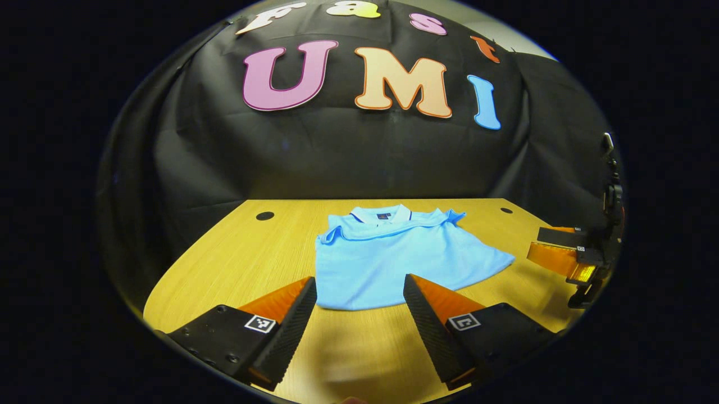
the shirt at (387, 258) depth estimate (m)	0.287
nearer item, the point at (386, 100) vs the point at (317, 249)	point at (317, 249)
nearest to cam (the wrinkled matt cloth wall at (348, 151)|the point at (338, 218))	point at (338, 218)
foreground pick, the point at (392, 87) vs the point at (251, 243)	point at (251, 243)
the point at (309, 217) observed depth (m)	0.450
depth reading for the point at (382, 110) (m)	0.462
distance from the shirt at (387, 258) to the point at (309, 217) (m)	0.249
